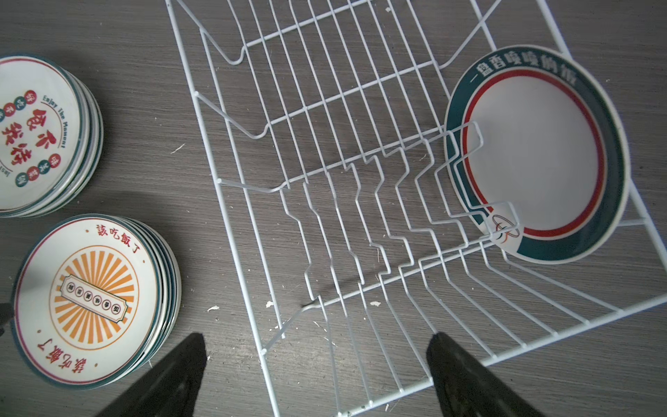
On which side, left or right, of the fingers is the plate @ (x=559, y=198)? right
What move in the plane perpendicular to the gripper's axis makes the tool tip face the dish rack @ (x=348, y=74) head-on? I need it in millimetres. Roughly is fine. right by 35, then up by 101
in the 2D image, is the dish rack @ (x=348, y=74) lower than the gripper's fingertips no
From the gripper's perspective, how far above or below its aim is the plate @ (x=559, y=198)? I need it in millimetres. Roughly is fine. up by 12
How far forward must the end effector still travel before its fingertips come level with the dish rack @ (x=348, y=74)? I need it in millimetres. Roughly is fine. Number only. 306
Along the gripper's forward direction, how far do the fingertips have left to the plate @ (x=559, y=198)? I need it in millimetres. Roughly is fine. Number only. 111
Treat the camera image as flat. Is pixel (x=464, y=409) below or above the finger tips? below
